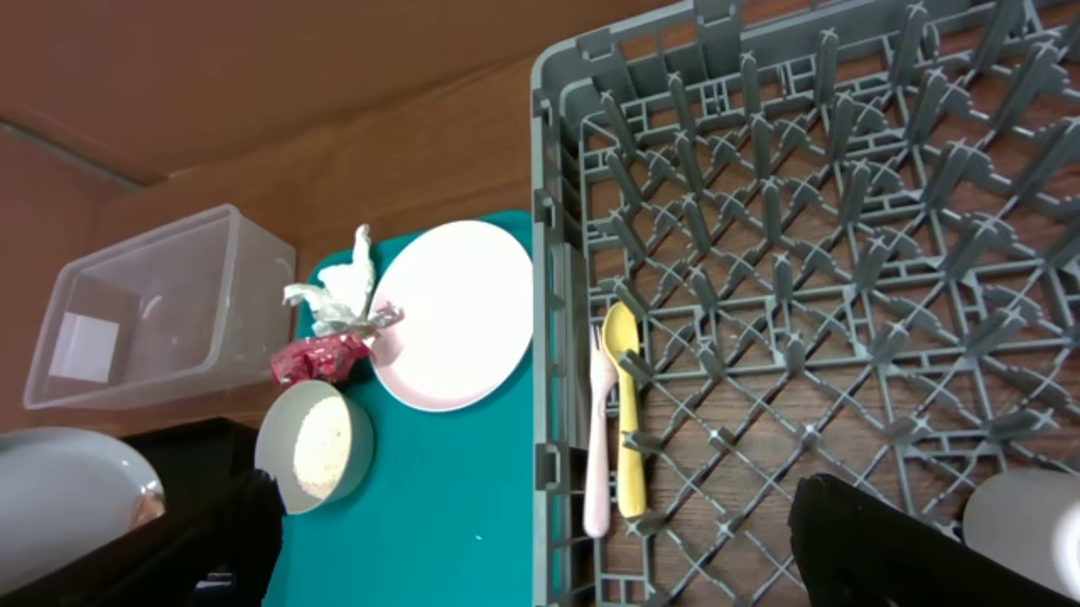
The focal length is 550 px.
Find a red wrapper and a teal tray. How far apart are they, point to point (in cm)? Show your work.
Red wrapper: pixel (321, 356), depth ≈ 50.4 cm
Teal tray: pixel (422, 542), depth ≈ 47.4 cm
Offset across the image ≈ 18.7 cm
Depth offset = 50.4 - 47.4 = 3.0 cm
Distance = √(offset across the image² + depth offset²) = √(18.7² + 3.0²) = 18.9 cm
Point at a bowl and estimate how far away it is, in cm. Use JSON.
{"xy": [279, 432], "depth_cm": 54.3}
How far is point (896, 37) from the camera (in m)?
0.425
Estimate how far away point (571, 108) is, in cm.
49.8
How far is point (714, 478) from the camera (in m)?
0.392
